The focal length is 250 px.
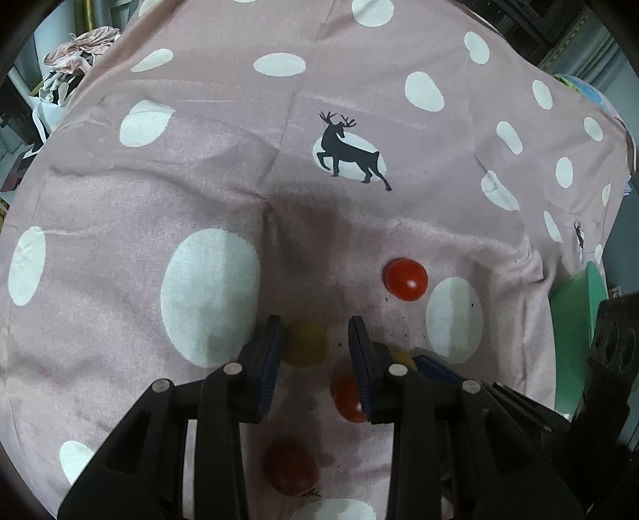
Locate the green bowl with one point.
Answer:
(579, 332)

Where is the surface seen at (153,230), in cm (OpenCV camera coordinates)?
(-10.3, -1.9, 12.4)

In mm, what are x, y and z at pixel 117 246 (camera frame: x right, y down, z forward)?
(-132, -10, 119)

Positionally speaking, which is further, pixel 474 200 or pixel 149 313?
pixel 474 200

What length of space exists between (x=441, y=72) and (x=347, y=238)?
0.333 m

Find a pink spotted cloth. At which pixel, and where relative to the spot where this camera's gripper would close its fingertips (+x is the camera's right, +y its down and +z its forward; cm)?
(360,224), offset (2.4, -5.7, 1.6)

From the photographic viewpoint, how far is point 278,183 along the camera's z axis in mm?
132

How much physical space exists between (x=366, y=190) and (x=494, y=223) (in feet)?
0.466

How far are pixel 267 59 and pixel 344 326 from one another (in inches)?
12.96

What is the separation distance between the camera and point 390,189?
0.187 meters

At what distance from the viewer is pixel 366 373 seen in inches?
3.11

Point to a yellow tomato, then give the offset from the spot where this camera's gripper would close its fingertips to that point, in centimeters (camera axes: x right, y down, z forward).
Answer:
(304, 344), offset (-0.9, 0.9, -0.5)

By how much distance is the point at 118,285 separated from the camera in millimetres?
113

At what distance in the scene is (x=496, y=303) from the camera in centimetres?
18.5

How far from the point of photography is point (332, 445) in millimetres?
117

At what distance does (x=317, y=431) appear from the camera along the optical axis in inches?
4.68

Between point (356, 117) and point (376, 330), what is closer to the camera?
point (376, 330)

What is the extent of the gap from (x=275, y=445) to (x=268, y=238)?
0.387 ft

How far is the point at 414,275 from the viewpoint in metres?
0.150

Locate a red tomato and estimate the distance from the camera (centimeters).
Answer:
[348, 394], 11.7 centimeters

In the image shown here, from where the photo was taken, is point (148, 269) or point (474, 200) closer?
point (148, 269)
